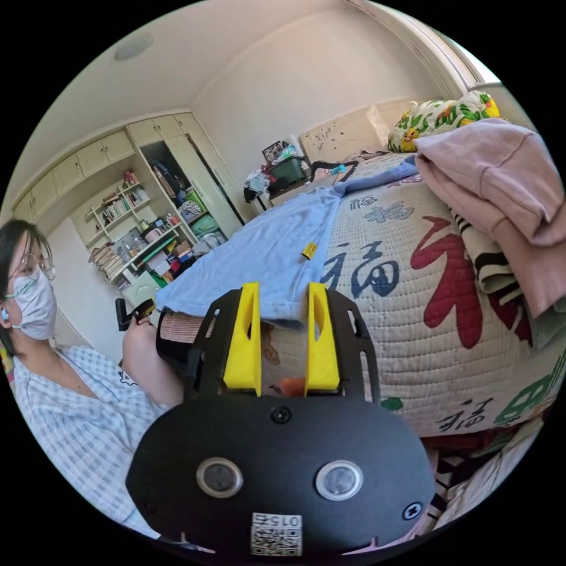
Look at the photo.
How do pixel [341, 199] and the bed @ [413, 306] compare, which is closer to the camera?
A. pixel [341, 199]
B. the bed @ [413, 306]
B.
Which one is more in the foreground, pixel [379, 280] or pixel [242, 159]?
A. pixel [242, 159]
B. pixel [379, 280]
B.
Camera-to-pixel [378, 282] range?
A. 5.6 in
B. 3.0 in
A.
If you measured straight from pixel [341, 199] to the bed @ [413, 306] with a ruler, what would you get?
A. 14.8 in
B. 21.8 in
A.
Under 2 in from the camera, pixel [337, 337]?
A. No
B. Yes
A.
